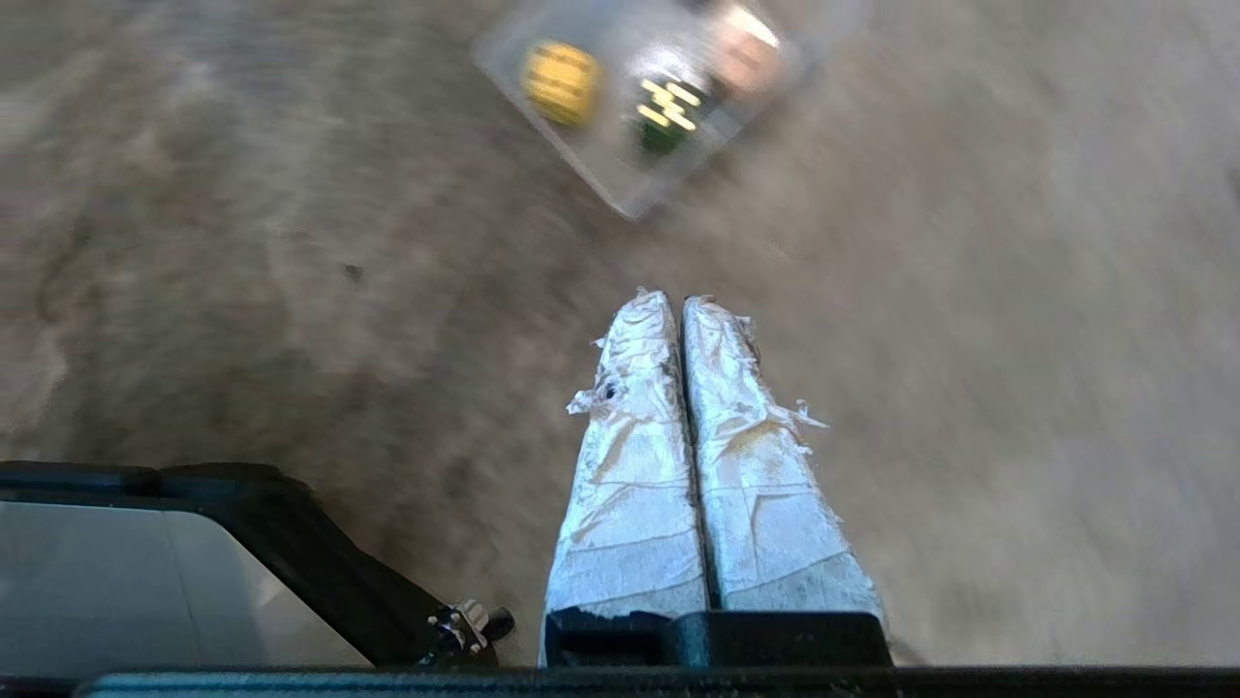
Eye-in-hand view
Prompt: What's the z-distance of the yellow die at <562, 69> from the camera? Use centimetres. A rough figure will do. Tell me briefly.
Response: 53 cm from the camera.

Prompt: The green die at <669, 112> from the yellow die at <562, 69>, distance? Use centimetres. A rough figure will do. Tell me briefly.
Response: Best guess: 10 cm.

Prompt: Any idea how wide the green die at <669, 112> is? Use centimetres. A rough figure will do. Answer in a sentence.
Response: My estimate is 5 cm.

